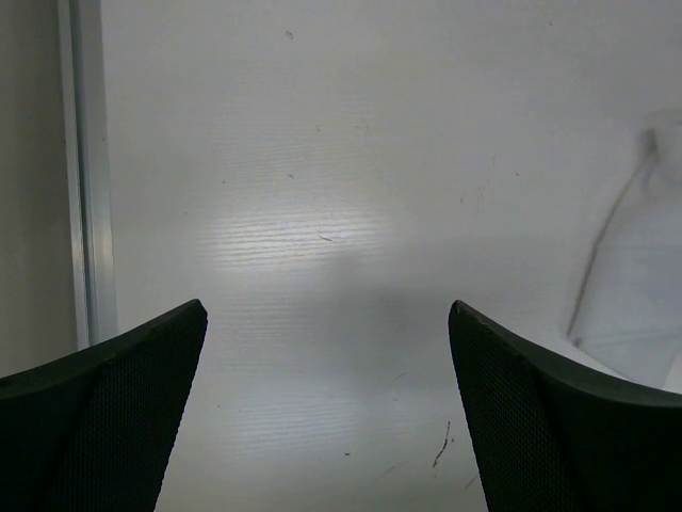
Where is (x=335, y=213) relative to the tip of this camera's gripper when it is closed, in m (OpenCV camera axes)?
(0.001, -0.054, 0.190)

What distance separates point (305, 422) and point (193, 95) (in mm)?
281

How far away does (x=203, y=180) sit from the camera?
339 millimetres

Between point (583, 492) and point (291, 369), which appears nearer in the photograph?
point (583, 492)

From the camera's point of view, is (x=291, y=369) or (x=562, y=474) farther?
(x=291, y=369)

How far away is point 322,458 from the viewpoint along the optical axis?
340 millimetres

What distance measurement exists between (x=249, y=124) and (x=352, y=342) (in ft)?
0.64

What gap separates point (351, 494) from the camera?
13.42 inches

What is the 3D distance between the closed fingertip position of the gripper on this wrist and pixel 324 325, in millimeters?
194

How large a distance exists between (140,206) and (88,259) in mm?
64

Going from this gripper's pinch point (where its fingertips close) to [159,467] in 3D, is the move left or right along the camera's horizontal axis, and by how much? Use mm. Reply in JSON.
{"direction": "left", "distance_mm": 43}

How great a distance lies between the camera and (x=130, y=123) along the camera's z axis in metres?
0.34

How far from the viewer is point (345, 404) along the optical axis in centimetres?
34.0

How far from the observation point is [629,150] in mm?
339

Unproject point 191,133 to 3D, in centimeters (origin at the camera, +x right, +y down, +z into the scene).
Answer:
(-12.2, -10.2, 33.9)

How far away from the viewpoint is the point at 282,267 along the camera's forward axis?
1.113 feet

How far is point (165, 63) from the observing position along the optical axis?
33.8 centimetres

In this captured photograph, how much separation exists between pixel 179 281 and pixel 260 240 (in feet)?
0.24

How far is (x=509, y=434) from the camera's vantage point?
0.305ft

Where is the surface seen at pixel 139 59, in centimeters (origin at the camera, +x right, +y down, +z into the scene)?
(-16.5, -16.4, 33.8)

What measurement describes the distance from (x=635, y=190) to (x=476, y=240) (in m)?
0.14

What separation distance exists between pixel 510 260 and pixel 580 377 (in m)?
0.27

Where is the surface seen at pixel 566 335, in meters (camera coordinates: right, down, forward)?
(0.184, 0.062, 0.340)

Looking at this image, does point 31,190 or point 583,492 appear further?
point 31,190

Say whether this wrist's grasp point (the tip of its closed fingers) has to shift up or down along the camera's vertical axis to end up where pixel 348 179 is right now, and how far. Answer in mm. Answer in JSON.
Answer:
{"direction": "up", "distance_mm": 81}
